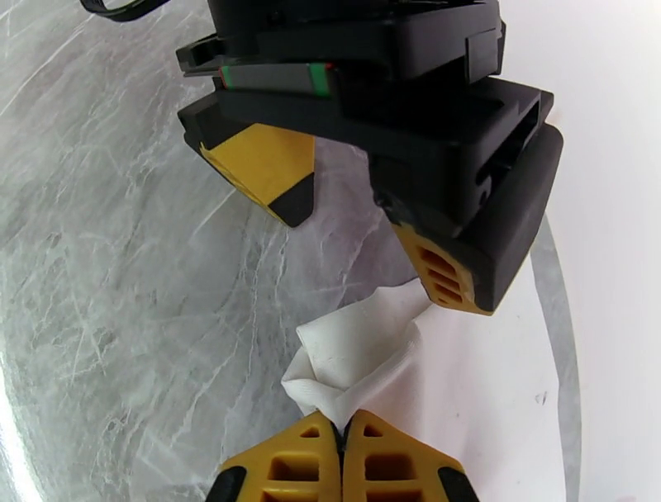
**Question:** In this picture, how far from the camera is the surface at column 529, row 215, in cm?
**Answer:** Approximately 6.8 centimeters.

**Question:** Is the surface at column 264, row 29 nearer to the point the photo was taken from than the surface at column 96, row 480? Yes or no?
**Answer:** yes

**Question:** Where along the depth axis is the surface at column 582, row 325, counting from the camera, in cm?
**Answer:** About 30.7 centimeters from the camera.

**Question:** Is the surface at column 178, row 374 or the surface at column 136, row 42 the nearer one?
**Answer:** The surface at column 178, row 374, I think.

**Question:** From the camera, how far is the surface at column 65, row 156, in cm?
**Answer:** The surface at column 65, row 156 sits about 11.9 centimeters away.

